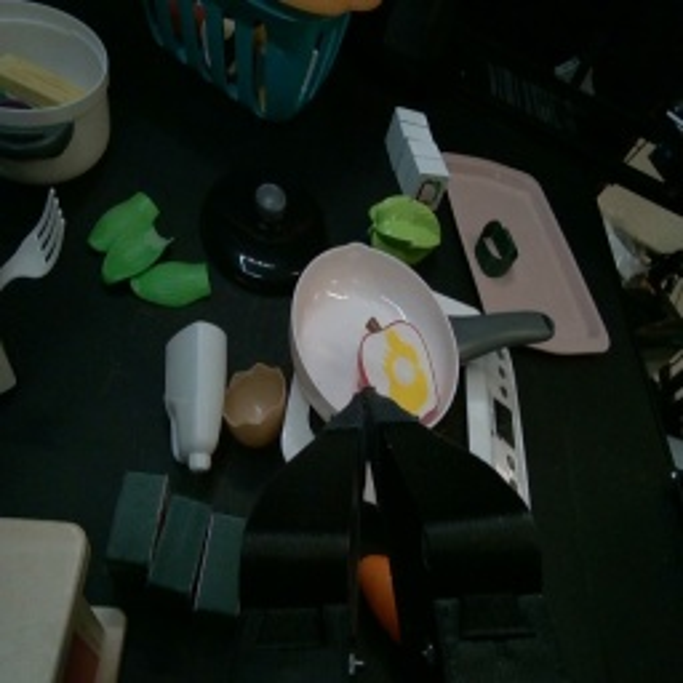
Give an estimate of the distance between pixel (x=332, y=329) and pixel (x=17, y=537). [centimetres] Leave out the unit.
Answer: 17.5
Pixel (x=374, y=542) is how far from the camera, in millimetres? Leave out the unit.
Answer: 258
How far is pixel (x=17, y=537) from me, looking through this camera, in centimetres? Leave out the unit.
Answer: 12.0
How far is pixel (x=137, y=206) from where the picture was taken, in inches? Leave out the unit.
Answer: 12.5
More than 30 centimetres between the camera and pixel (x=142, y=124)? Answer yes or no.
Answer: yes
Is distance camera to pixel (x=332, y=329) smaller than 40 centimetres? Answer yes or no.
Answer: yes
